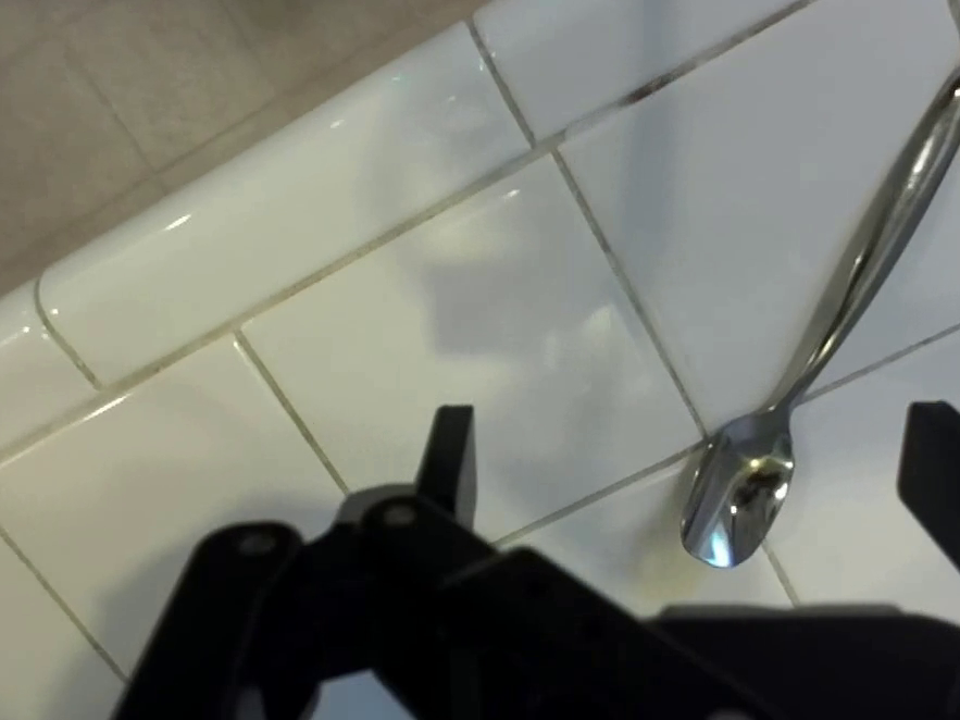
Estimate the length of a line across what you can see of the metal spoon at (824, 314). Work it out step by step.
Real size ≈ 15.1 cm
Edges: (702, 559), (932, 101)
Apparent size = √((932 − 702)² + (559 − 101)²) = 513 px
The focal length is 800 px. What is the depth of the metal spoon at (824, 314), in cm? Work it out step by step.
Depth = focal length × real size ÷ apparent size = 800 × 15.1 ÷ 513 = 23.5 cm
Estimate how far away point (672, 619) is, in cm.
9.6
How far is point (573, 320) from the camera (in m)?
0.244
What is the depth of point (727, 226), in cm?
23.4
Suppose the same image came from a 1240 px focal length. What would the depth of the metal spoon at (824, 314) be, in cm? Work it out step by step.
Depth = focal length × real size ÷ apparent size = 1240 × 15.1 ÷ 513 = 36.5 cm
